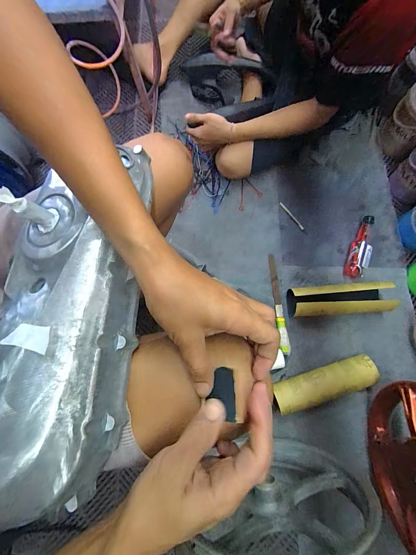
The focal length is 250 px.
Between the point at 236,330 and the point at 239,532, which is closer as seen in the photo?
the point at 236,330

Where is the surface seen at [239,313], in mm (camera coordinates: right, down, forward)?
(26, 30, 205)

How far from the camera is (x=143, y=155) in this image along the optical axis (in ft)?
1.008

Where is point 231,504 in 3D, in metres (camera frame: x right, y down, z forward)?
(0.017, 0.162, 0.178)

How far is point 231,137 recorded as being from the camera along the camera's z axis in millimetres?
691

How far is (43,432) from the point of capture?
0.194 m

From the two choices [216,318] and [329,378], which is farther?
[329,378]

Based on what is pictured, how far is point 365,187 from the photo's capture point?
32.27 inches

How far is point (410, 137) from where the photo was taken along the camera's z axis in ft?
2.509

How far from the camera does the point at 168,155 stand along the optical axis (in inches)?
13.90

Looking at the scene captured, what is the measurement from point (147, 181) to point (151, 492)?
0.308 meters

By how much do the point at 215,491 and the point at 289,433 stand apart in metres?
0.602

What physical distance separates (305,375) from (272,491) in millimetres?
282

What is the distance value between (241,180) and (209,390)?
2.477ft

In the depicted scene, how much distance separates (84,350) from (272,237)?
691 mm

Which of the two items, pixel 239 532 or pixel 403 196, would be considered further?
pixel 403 196

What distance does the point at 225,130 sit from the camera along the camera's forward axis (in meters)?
0.678

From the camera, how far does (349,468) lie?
21.37 inches

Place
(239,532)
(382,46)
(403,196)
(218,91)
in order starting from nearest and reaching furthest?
1. (239,532)
2. (382,46)
3. (403,196)
4. (218,91)

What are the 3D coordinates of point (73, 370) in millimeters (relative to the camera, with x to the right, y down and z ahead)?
(-113, 78, 209)

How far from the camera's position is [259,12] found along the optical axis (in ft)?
2.433

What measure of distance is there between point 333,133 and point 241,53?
428mm

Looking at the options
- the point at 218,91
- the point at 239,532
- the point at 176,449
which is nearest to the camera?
the point at 176,449
